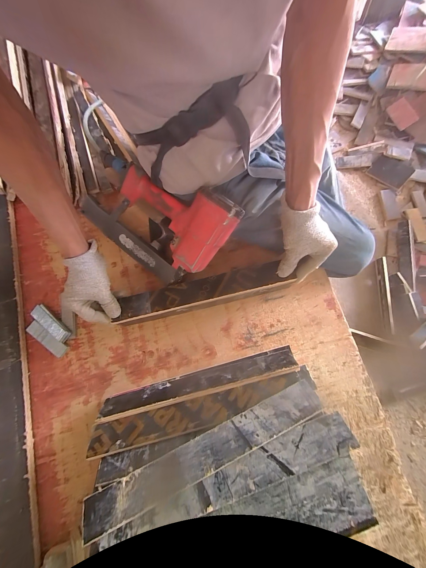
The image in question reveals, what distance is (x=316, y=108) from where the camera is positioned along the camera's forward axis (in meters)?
0.286

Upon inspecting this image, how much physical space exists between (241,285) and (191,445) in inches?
10.77

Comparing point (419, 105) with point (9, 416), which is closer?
point (9, 416)

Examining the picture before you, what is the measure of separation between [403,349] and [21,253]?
4.868 feet

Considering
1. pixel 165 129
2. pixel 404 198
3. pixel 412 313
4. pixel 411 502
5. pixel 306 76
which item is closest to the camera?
pixel 306 76

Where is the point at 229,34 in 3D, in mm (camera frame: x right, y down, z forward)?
(17, -246, 210)

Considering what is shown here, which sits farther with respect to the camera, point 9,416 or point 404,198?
point 404,198

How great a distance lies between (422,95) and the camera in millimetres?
1262

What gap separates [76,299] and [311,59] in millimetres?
475

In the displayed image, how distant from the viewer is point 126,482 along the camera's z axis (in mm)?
305

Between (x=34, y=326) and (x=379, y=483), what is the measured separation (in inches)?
29.39

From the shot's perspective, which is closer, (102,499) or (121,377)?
(102,499)

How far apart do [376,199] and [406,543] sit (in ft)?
4.688

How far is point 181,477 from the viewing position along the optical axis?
297mm

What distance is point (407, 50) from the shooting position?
1.327 metres

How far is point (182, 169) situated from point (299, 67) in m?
0.210

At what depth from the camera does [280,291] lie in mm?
475

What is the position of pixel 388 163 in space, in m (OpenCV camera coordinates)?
(1.039, -0.715, 1.260)

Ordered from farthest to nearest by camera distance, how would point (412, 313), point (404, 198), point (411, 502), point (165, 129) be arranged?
point (404, 198)
point (412, 313)
point (411, 502)
point (165, 129)

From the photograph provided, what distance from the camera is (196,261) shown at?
1.340 feet

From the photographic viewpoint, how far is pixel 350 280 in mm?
1240

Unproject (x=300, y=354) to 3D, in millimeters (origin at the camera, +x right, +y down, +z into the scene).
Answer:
(182, 147, 445)

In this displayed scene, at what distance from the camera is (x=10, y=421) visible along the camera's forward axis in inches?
16.04
